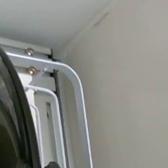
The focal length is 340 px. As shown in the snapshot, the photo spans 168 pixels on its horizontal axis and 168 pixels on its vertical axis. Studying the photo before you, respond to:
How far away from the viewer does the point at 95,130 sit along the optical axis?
45.7cm

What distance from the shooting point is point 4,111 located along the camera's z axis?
0.490ft

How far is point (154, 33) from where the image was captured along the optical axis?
15.83 inches

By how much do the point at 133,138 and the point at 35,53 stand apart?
7.28 inches

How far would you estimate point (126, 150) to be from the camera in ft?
1.348

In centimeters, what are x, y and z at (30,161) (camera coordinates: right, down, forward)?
(-2.1, 3.0, 13.0)

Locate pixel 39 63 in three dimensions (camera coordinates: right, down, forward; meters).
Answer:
(-0.059, -0.027, 0.449)

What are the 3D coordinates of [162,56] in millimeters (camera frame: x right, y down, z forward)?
(84, -28, 390)

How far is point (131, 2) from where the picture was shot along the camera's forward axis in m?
0.436

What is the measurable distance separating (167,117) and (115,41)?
0.129 m

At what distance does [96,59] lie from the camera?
47.5 cm

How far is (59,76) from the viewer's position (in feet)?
1.585

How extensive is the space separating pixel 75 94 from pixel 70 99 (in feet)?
0.037

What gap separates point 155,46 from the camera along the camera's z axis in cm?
40.0

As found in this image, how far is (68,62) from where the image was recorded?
0.525 metres
